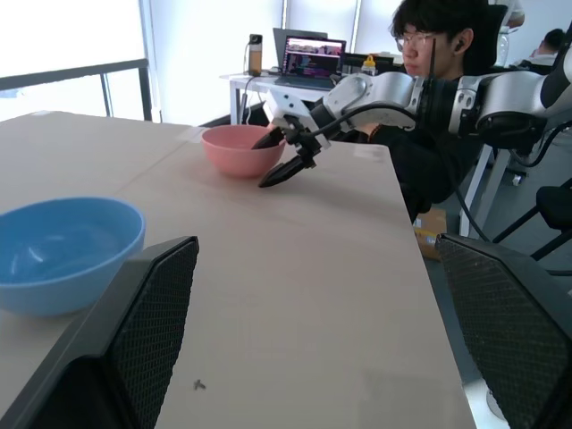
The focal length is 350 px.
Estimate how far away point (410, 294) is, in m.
0.339
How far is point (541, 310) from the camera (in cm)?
6.3
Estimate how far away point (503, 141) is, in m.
0.388
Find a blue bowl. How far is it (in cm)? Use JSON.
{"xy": [64, 248], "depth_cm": 35.0}
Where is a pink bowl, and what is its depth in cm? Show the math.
Location: (261, 160)
Opposite edges: (206, 151), (282, 151)
Size in pixels = 282 − 206 = 76 px
Actual size ≈ 11.4 cm
Distance from the camera = focal length × actual size ÷ size in pixels = 350 × 11.4 ÷ 76 = 52.5 cm
